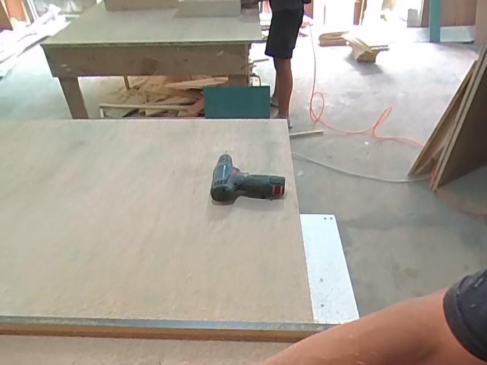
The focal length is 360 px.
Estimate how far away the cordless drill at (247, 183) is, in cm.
95.1
